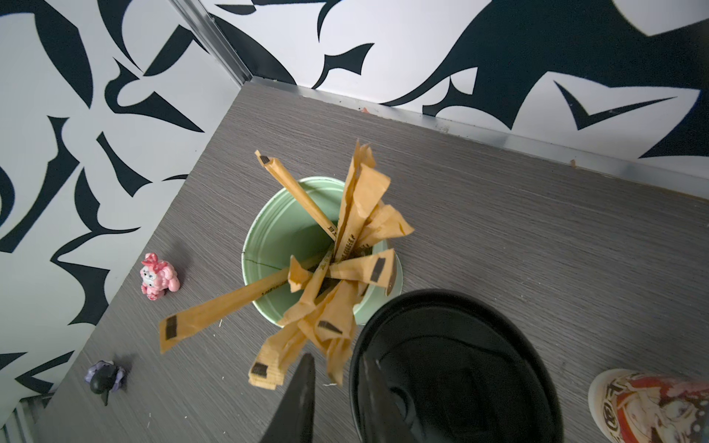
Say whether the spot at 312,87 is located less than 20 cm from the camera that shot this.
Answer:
No.
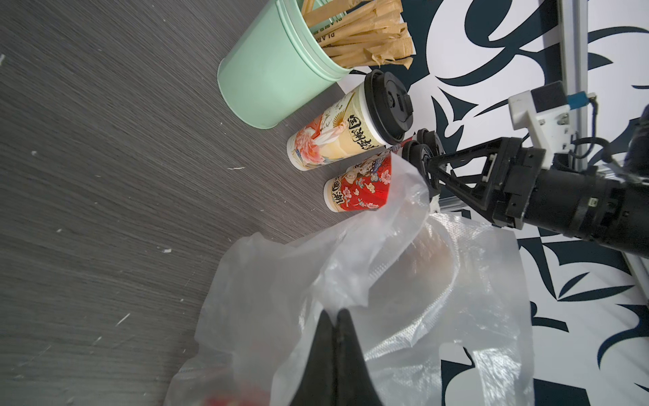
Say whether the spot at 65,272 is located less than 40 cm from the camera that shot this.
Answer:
Yes.
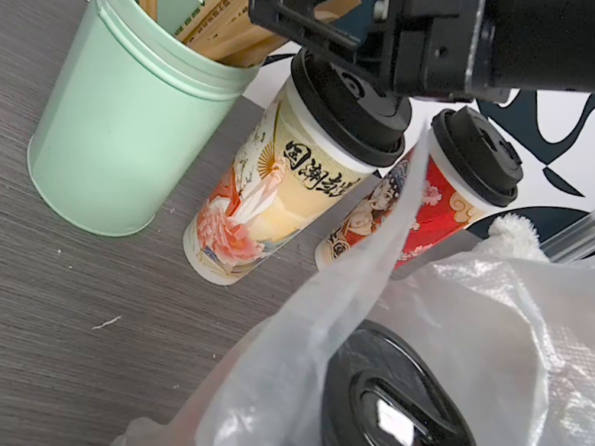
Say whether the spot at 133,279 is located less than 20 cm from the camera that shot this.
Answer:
No.
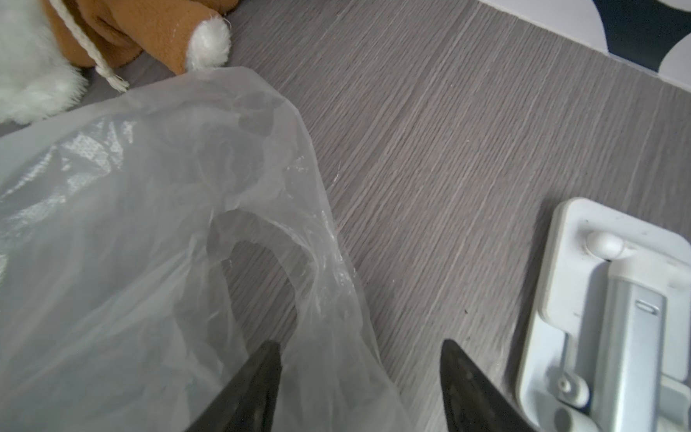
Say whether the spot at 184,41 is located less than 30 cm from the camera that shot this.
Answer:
Yes.
